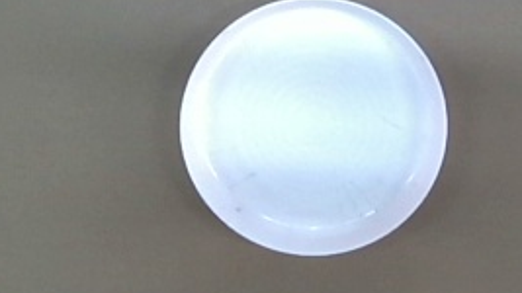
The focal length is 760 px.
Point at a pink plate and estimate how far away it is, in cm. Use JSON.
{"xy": [315, 125], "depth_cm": 54.1}
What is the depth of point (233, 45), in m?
0.524
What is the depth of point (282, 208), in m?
0.555
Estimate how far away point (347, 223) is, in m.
0.554
